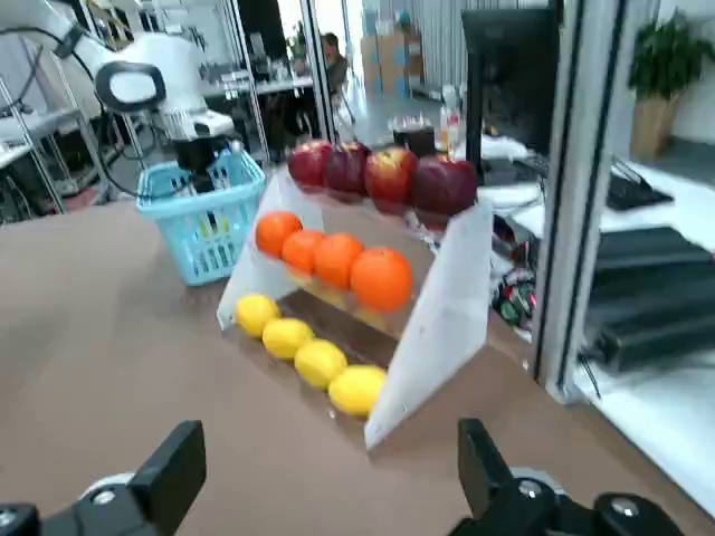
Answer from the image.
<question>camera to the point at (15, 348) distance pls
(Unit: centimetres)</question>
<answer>Maybe 71.5 cm.</answer>
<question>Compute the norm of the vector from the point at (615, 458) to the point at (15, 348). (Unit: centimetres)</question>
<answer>It comes to 88.1 cm.</answer>
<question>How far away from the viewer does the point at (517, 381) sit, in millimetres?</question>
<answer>Its depth is about 544 mm.</answer>
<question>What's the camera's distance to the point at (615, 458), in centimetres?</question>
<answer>About 43.7 cm.</answer>
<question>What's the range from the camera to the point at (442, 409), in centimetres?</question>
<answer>Close to 51.5 cm.</answer>
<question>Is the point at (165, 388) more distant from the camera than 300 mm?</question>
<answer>Yep.</answer>
